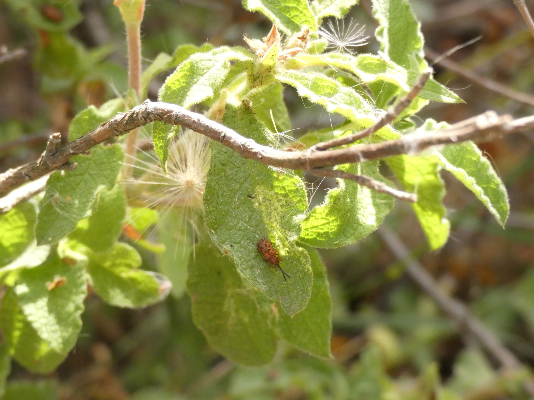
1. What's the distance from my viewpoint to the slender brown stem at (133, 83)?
About 0.137 m
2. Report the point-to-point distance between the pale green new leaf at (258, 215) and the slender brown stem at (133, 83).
About 0.037 m
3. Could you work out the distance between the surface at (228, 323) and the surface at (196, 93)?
About 0.043 m
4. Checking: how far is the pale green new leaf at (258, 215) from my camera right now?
About 0.117 m
